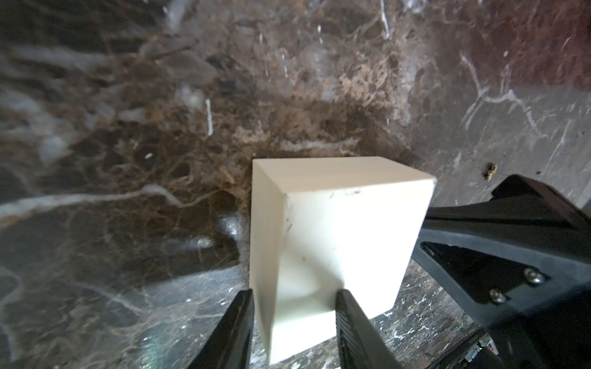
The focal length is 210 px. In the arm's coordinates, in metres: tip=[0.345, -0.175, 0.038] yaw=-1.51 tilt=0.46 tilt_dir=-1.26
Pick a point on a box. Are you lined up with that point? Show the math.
Box: pixel (335, 229)
Spot straight below the gripper: (292, 301)
Error right in the image ≈ 0.012 m
Error up in the image ≈ 0.038 m
Image right, in the arm's axes = (cos(yaw), sin(yaw)) = (cos(-1.51), sin(-1.51)) = (0.061, -0.998)
Image up, in the arm's axes = (-sin(yaw), cos(yaw)) = (0.998, 0.061)
Move = error right * image right + error up * image up = 0.012 * (0.061, -0.998) + 0.038 * (0.998, 0.061) = (0.039, -0.010) m
Target = tip + move = (0.345, -0.175) + (0.039, -0.010) = (0.384, -0.185) m
Distance to move = sqrt(0.039^2 + (-0.010)^2) = 0.040 m
Lined up (within 0.02 m)? 0.040 >= 0.02, so no
